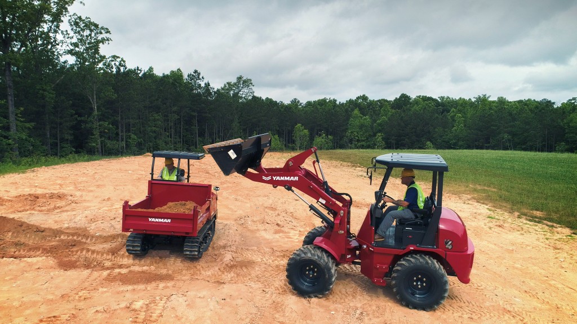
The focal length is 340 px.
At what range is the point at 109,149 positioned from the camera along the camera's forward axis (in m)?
44.2

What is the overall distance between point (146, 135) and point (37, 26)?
860 inches

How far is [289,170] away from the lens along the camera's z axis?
6.24m

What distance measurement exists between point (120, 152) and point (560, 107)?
87819 mm

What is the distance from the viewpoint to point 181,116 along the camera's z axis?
182ft

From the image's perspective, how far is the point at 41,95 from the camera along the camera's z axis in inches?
1419

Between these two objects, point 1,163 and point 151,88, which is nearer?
point 1,163

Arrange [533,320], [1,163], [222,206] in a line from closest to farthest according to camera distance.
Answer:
[533,320]
[222,206]
[1,163]

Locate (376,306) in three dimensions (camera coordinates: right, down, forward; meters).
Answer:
(1.47, 2.42, 5.68)

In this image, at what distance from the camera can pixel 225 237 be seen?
9383mm

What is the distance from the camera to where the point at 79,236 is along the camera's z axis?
881 cm

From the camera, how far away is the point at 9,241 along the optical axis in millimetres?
8242

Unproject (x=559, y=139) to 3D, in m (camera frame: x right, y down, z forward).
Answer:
(56.12, -4.73, 70.44)

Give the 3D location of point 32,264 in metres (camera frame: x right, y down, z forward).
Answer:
(-5.28, 2.11, 7.01)

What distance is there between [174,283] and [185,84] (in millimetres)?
58661

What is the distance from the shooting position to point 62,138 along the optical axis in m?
43.4

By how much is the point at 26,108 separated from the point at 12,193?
30.9m

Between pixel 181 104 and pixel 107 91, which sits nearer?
pixel 107 91

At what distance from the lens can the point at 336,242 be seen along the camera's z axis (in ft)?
20.3

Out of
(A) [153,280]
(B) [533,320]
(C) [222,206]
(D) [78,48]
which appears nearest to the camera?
(B) [533,320]

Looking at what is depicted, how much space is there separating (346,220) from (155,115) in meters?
47.7

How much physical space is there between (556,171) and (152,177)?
3304 centimetres

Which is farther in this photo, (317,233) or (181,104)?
(181,104)
